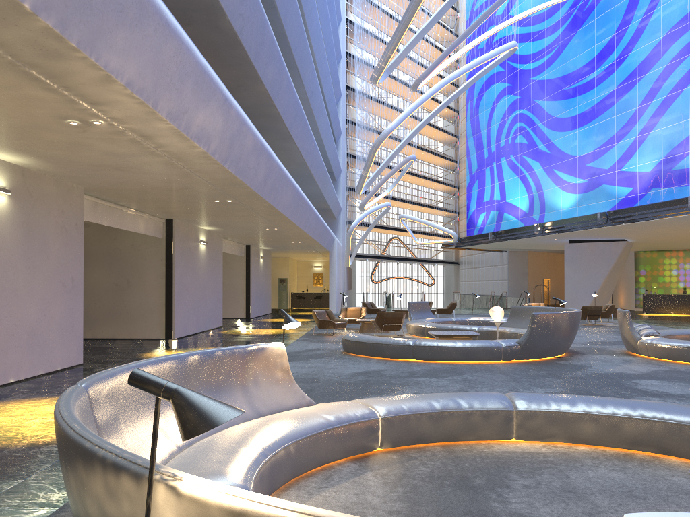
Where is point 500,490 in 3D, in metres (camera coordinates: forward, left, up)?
(4.42, -1.15, -1.57)

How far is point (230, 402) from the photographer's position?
4.93 meters

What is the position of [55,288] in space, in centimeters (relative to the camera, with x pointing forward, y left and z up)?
(1060, 514, -17)

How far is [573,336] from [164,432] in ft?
35.1

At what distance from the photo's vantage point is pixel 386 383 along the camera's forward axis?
365 inches

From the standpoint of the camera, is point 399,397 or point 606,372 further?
point 606,372

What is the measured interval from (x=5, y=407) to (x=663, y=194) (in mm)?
25061

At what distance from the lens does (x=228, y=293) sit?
27891mm

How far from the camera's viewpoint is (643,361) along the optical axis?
11.9 m

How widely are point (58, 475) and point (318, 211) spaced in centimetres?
3603

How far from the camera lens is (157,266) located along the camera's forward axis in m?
17.1

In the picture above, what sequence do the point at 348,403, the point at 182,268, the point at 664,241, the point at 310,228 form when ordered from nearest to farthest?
the point at 348,403
the point at 182,268
the point at 310,228
the point at 664,241

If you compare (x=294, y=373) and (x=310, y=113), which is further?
(x=310, y=113)

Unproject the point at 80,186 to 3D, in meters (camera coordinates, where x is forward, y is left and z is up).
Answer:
(11.52, 5.10, 1.78)

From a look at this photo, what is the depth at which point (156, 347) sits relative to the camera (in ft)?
49.0

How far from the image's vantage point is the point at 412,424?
216 inches

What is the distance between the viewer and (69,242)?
36.4ft

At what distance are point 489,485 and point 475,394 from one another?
4.94ft

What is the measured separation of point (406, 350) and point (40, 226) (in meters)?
7.03

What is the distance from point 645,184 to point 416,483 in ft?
82.4

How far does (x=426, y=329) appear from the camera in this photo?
56.2 feet

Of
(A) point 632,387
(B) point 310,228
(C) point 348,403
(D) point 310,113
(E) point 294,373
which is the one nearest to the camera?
(C) point 348,403

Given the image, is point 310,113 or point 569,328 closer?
point 569,328
